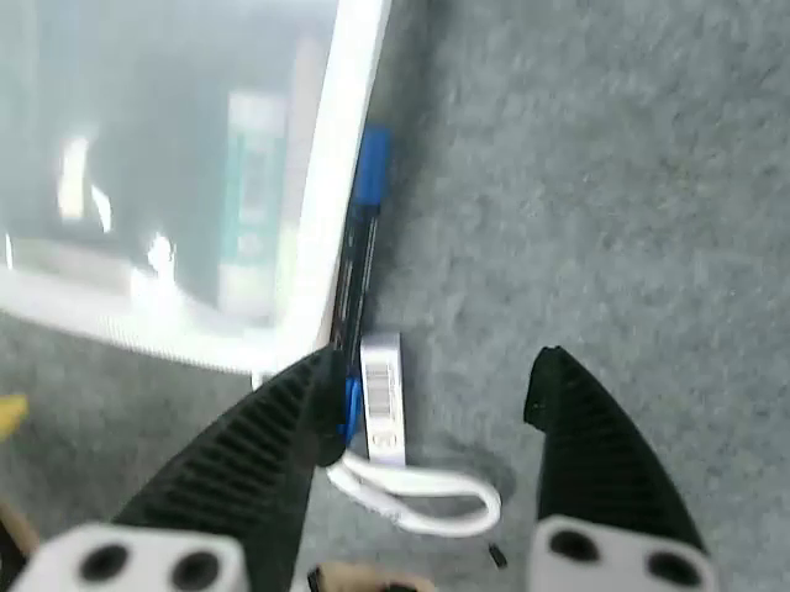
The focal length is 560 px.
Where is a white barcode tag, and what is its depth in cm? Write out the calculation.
Pixel: (384, 400)
Opposite edges: (364, 399), (403, 397)
Size in pixels = sqrt((403 - 364)^2 + (399 - 397)^2) = 39 px
Real size: about 1.6 cm
Depth = focal length * real size / size in pixels = 560 * 1.6 / 39 = 23.0 cm
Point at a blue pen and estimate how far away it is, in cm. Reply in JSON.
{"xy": [369, 185], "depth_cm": 19.4}
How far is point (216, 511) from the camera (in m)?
0.084
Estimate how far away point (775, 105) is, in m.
0.179
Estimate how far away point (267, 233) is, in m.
0.203
